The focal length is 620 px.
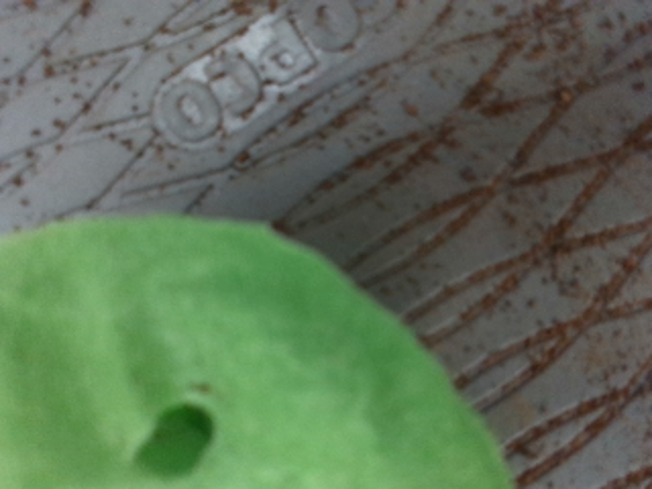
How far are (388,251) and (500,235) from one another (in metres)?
0.014

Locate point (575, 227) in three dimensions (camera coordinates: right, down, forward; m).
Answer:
(0.030, -0.002, 0.079)

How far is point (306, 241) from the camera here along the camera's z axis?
0.079 metres

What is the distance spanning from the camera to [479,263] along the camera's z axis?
79 millimetres

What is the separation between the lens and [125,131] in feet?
0.264

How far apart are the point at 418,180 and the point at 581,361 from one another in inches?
1.18

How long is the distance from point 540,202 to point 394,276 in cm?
2.1

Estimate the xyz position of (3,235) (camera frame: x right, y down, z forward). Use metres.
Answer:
(-0.042, -0.001, 0.079)

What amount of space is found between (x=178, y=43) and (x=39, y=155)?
23mm

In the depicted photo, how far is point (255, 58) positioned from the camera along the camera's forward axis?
0.081m

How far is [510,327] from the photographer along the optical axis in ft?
0.255

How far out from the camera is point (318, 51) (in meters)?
0.081

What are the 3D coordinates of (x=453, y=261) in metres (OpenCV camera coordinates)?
(0.015, 0.002, 0.079)

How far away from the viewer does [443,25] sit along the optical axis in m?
0.082

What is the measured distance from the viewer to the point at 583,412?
0.076 meters

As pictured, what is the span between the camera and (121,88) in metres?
0.081
